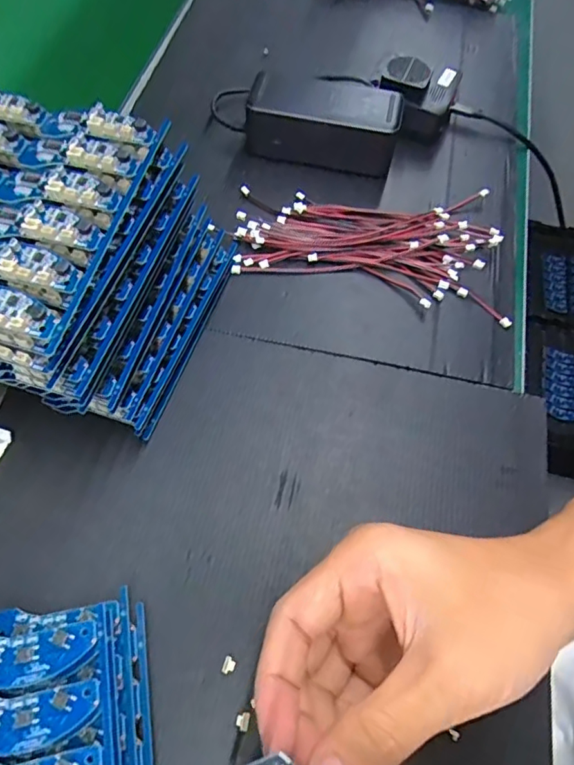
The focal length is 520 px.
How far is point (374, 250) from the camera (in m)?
0.412
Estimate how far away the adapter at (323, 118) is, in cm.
45.6
